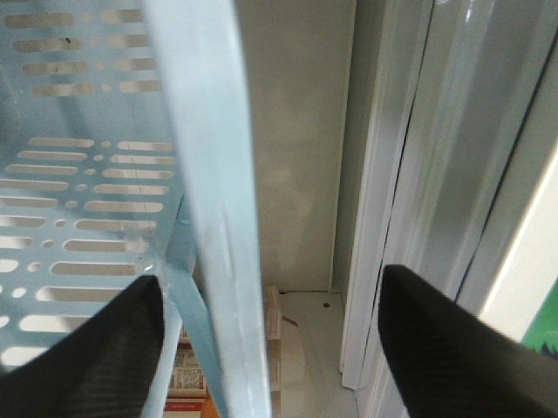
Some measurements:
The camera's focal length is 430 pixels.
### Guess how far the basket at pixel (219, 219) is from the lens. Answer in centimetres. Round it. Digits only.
8

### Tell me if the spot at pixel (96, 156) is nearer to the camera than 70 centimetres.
Yes.

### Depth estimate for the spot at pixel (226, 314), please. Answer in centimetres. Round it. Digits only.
10

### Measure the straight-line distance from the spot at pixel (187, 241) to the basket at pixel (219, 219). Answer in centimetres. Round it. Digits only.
18

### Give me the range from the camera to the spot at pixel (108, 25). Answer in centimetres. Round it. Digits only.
30

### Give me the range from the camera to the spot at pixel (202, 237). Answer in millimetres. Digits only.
81

